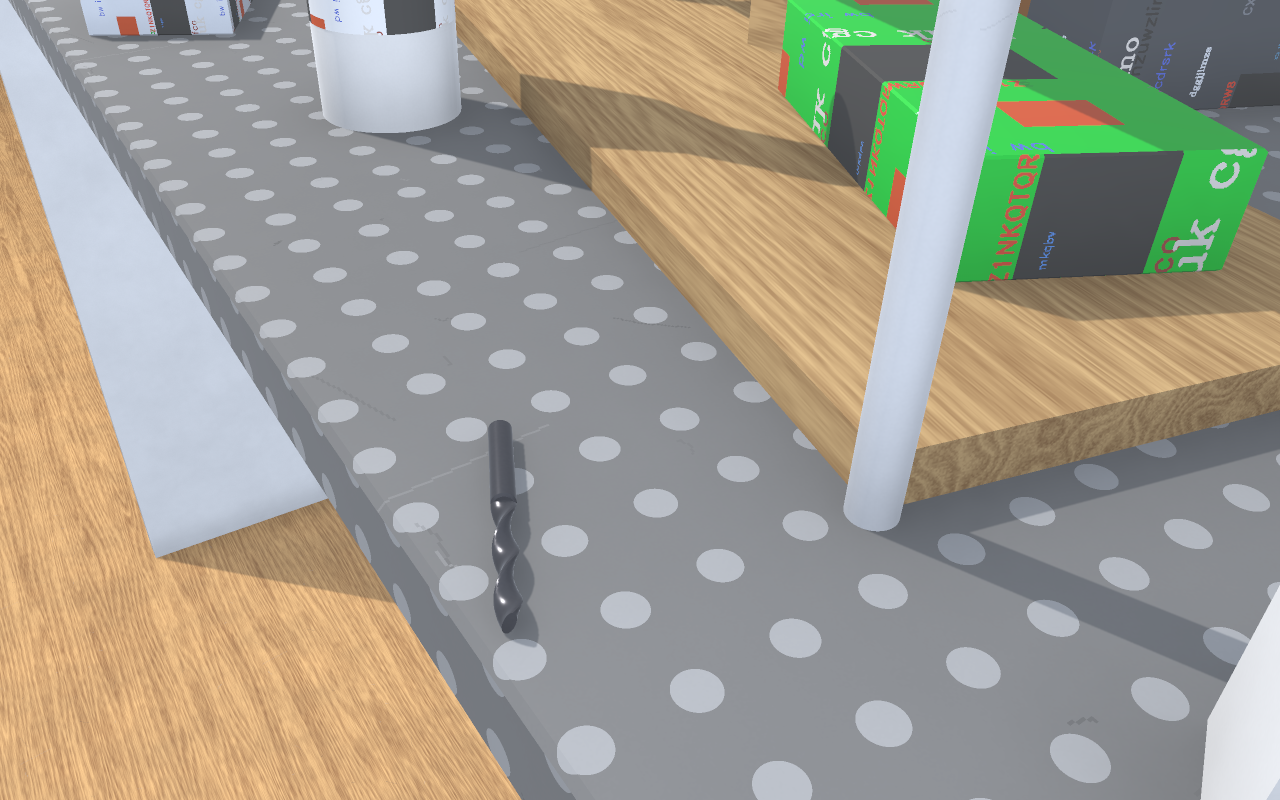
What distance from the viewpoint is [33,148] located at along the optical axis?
2.965ft

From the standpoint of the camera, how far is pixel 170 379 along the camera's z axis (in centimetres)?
108.1

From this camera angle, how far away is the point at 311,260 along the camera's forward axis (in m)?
0.33

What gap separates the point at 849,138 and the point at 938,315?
0.583 feet

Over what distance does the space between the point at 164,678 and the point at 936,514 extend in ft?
3.30

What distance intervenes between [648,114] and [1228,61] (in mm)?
285

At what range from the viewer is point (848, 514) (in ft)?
0.76

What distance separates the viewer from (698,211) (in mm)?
330

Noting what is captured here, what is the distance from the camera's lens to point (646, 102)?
420 millimetres

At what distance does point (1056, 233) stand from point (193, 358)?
3.258 feet

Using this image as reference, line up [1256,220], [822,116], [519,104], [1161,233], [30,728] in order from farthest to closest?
1. [30,728]
2. [519,104]
3. [822,116]
4. [1256,220]
5. [1161,233]

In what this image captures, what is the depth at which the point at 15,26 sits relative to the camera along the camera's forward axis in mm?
852

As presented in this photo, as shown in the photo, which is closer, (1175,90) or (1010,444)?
(1010,444)

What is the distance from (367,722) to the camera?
99.8 centimetres

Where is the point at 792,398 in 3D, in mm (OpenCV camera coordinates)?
(39, 0, 260)

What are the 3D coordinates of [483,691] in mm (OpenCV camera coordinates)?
(-31, 58, 201)

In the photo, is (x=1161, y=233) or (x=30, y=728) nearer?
(x=1161, y=233)

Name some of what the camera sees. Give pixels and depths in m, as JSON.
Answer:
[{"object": "box", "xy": [1050, 153], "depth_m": 0.276}]
